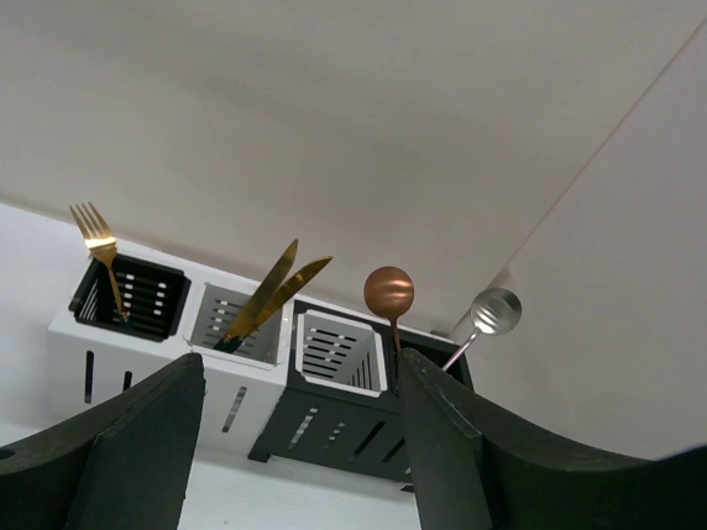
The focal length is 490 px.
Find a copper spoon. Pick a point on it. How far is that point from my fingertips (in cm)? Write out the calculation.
Where the fingertips would meet: pixel (300, 362), depth ~ 14.9 cm
Copper spoon: pixel (387, 286), depth ~ 47.3 cm
Forward = object depth - fingertip depth = 47.3 - 14.9 = 32.4 cm
Right of the fingertips ~ 7.3 cm
Down from the fingertips ~ -3.2 cm
Straight-line distance = sqrt(forward**2 + right**2 + down**2) = sqrt(32.4**2 + 7.3**2 + (-3.2)**2) = 33.4 cm
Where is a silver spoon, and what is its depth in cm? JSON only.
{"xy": [495, 313], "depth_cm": 49.0}
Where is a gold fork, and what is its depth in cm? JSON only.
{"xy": [99, 240], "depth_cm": 41.8}
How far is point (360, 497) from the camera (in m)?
0.496
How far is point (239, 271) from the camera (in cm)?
67.2
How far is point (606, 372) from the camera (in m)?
0.457
